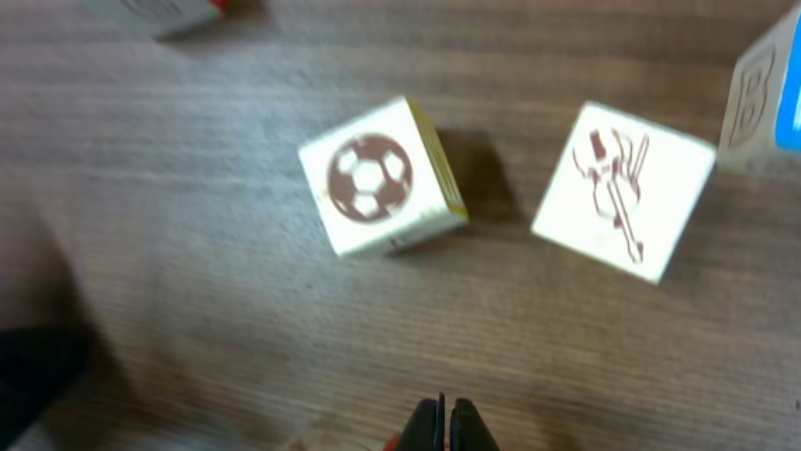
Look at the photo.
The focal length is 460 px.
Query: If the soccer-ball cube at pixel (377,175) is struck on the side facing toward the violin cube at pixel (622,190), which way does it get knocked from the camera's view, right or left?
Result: left
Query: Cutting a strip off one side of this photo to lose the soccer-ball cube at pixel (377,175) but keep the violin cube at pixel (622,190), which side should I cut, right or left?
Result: left
